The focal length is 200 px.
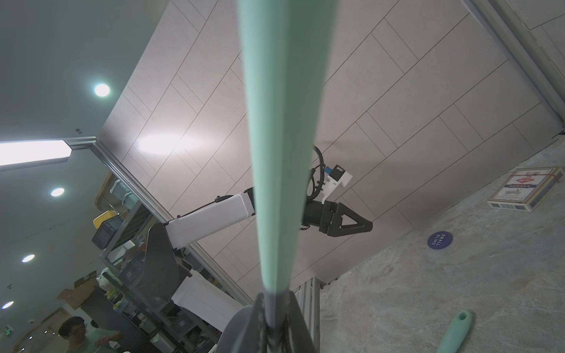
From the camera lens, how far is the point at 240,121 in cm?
65.1

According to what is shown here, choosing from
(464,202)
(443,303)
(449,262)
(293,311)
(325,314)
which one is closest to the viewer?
(293,311)

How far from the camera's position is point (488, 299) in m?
0.31

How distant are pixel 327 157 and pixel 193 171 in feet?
1.59

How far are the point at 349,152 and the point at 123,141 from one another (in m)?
0.84

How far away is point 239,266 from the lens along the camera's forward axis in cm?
79.7

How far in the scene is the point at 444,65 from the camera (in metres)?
0.48

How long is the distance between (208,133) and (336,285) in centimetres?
62.6

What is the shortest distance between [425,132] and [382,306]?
1.409ft

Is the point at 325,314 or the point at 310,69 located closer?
the point at 310,69

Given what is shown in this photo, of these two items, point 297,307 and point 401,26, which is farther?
point 401,26

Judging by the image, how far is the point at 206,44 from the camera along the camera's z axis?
610mm

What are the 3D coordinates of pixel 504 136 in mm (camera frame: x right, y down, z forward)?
(575, -118, 492)

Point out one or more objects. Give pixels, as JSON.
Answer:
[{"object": "mint handle", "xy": [281, 152]}]

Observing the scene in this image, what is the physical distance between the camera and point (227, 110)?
2.133 feet

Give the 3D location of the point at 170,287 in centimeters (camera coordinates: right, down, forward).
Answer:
(-19.8, 18.1, 38.2)

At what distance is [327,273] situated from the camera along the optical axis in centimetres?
72.9

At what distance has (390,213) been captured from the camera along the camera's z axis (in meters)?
0.62
